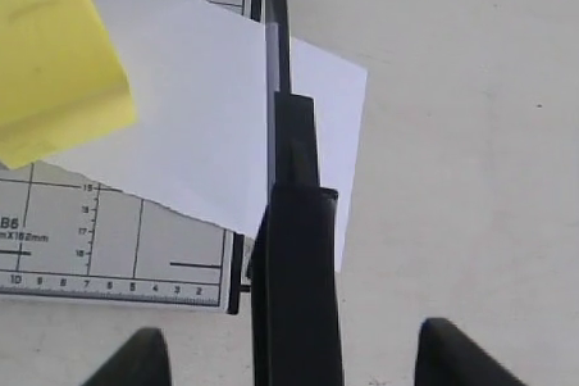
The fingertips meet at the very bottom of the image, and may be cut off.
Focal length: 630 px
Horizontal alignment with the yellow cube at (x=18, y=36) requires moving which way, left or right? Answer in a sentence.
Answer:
Aligning the TCP with the yellow cube at (x=18, y=36) requires a shift to the left.
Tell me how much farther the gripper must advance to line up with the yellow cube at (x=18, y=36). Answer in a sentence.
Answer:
The approach depth from the fingertips to the yellow cube at (x=18, y=36) is about 14.8 cm.
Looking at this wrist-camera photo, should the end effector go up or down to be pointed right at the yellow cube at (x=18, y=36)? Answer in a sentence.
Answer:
For the jaws to point directly at the yellow cube at (x=18, y=36), the camera frame direction is up.
